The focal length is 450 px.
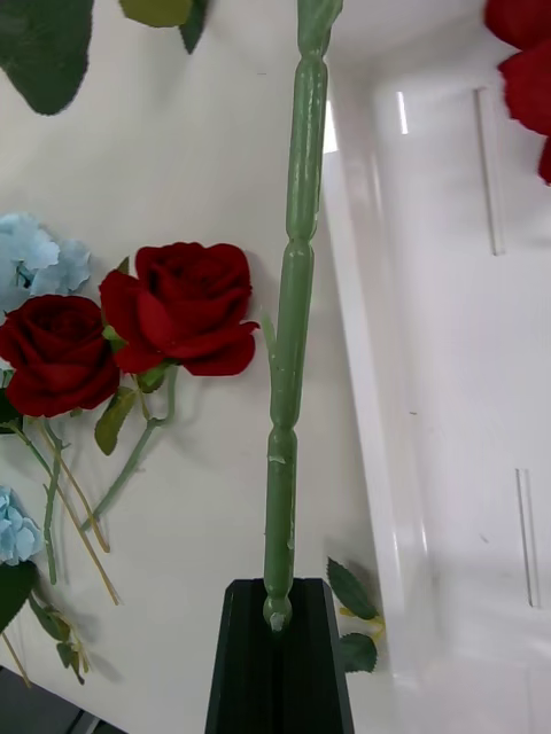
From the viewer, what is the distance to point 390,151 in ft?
0.72

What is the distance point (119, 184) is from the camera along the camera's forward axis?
1.079ft

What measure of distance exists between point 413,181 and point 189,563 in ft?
1.04

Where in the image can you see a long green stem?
[288,344]

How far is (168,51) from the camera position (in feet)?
0.94

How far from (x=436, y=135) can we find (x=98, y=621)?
50.0 cm

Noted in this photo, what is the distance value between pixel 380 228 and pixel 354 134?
0.05m

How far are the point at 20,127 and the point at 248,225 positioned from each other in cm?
24.8

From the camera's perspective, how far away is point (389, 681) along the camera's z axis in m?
0.29

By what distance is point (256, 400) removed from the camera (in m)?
0.30

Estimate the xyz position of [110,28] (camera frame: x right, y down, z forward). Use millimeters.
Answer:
(-110, -236, 308)

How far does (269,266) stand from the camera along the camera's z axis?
278 millimetres

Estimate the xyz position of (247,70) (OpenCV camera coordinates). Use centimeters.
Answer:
(-1.3, -17.5, 26.1)

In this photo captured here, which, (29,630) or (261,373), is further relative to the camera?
(29,630)

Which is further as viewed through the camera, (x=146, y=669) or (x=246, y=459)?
(x=146, y=669)

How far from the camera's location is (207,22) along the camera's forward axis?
0.884 ft

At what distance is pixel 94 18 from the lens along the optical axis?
31.4 cm

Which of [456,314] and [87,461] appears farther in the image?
[87,461]
